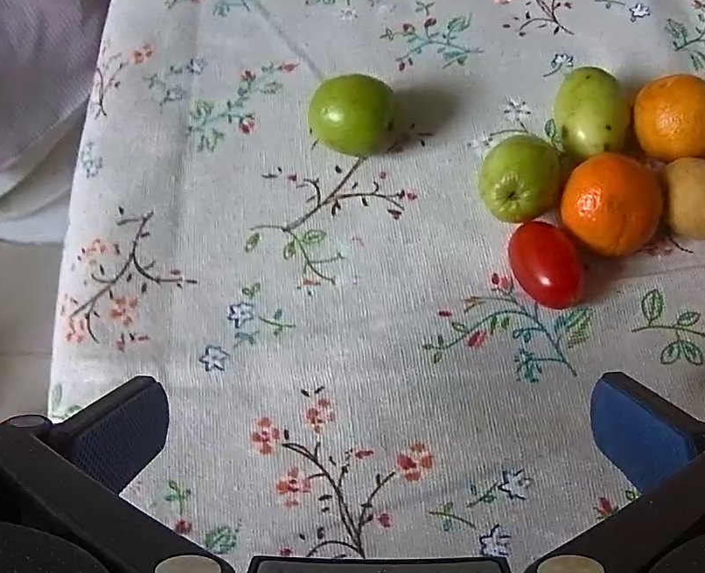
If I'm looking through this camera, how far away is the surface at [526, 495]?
About 17 centimetres.
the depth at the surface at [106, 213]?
About 24 centimetres.
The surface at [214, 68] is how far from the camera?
About 27 centimetres.
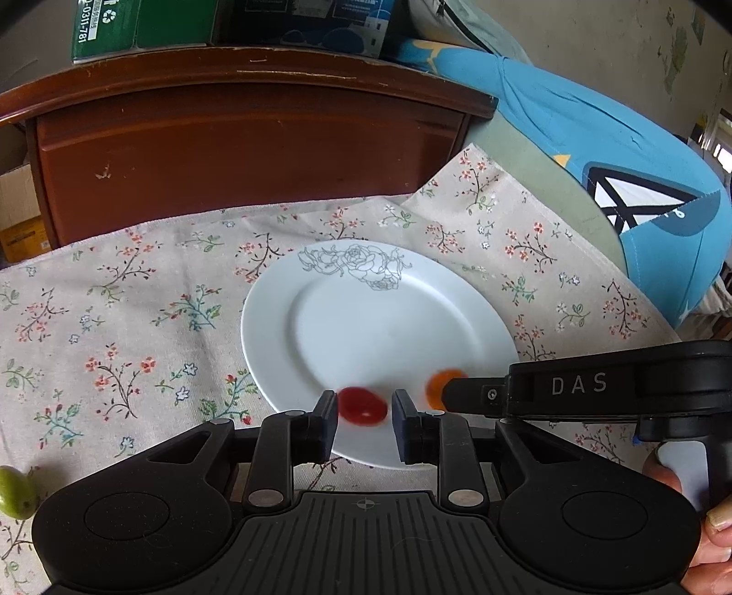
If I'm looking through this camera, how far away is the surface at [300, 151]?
About 29 centimetres.
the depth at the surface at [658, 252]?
About 21 centimetres.
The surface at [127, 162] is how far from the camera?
About 21 centimetres.
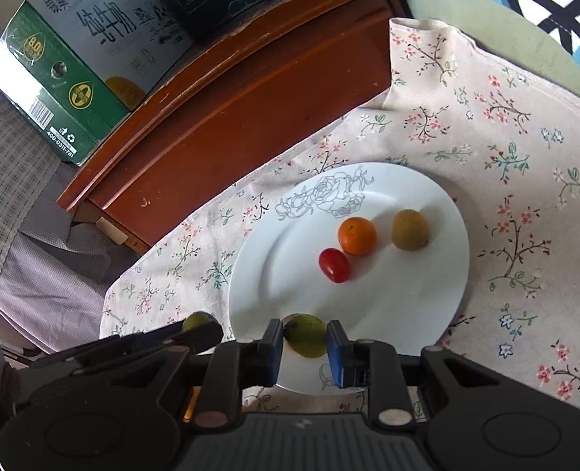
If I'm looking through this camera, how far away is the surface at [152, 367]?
About 8 centimetres.
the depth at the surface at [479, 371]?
About 7 centimetres.
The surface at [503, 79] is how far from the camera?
About 16 centimetres.
